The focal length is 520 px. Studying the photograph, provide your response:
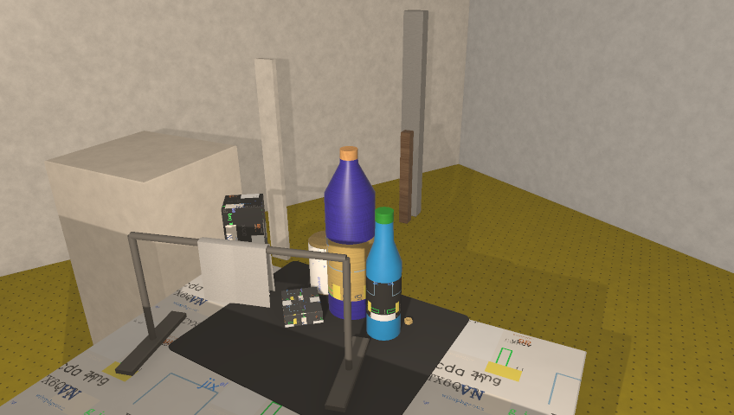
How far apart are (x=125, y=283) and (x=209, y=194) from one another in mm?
469

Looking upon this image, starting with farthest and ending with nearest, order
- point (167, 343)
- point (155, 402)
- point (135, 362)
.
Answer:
point (167, 343) > point (135, 362) > point (155, 402)

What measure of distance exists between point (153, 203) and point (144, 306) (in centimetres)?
105.0

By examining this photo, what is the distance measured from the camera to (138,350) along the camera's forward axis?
859 mm

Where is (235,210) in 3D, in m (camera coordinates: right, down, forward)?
(-0.237, 0.005, 0.948)

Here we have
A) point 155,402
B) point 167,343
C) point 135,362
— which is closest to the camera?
point 155,402

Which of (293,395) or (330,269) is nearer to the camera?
(293,395)

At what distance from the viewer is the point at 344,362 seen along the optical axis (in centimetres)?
82.9

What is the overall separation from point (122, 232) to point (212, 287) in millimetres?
1308

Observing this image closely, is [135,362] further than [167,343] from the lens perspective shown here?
No

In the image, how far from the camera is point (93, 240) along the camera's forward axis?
2.035 m

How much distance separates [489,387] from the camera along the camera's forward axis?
31.33 inches

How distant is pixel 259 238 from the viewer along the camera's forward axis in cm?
97.5

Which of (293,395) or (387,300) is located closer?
(293,395)

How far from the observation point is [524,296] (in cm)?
267.0

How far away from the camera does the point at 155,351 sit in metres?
0.878

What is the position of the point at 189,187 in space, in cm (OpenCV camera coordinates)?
(-66.3, -7.6, 196.1)

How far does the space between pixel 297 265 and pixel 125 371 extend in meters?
0.408

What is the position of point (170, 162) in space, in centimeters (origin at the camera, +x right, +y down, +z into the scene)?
(-73.3, -16.7, 195.7)

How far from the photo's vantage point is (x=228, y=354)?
0.868 metres

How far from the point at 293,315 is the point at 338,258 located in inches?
9.50

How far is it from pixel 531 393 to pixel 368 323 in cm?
28.2

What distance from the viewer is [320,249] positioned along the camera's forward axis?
98.1cm
